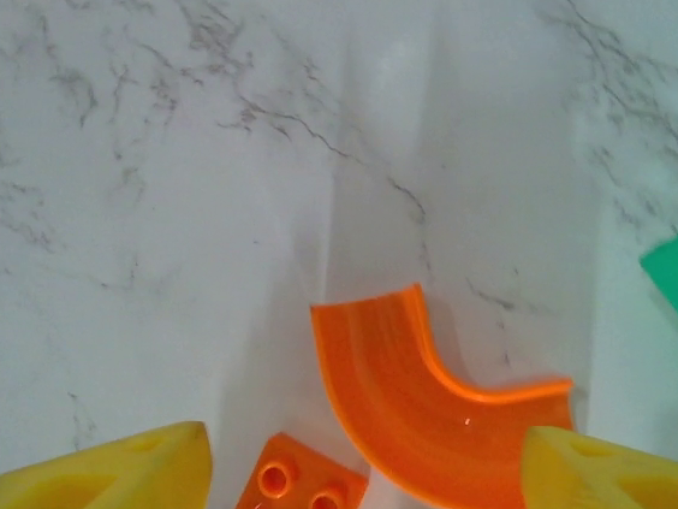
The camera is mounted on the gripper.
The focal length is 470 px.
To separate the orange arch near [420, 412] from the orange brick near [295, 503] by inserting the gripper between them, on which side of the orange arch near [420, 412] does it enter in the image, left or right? left
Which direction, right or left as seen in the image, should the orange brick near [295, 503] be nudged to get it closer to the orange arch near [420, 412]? right
